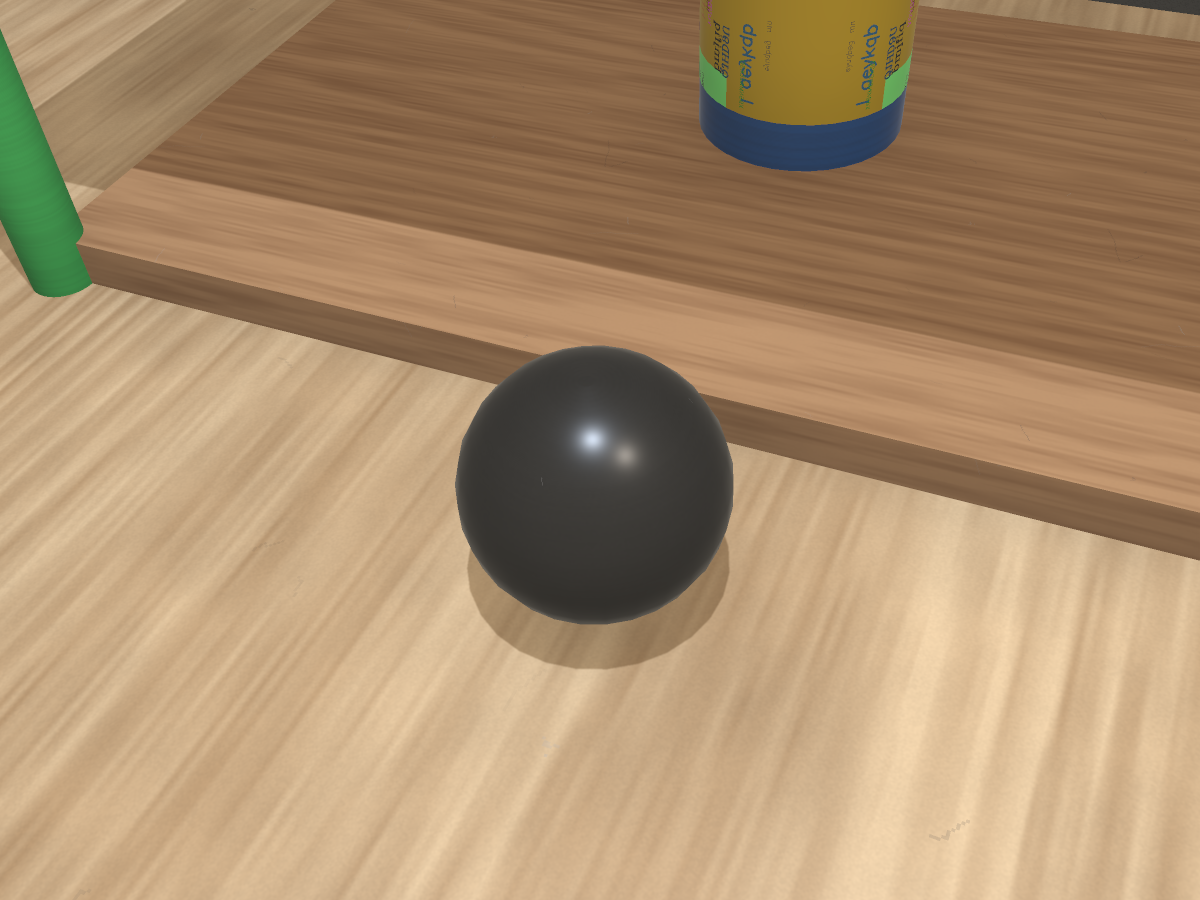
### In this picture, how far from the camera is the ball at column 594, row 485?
22.2 cm

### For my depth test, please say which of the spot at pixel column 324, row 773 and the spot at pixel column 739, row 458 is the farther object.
The spot at pixel column 739, row 458

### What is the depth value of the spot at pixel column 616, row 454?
22.3 cm

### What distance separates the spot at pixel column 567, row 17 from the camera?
43.0 cm

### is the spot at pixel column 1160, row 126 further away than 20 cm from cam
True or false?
True

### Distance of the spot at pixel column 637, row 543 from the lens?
22.5 cm

